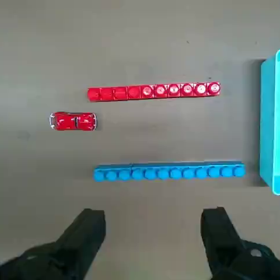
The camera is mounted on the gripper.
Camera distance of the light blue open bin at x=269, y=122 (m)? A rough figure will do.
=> 0.54 metres
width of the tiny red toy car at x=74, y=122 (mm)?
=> 42 millimetres
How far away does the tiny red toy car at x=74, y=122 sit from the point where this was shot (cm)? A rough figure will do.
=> 55 centimetres
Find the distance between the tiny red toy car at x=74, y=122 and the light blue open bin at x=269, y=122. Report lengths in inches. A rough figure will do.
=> 19 inches
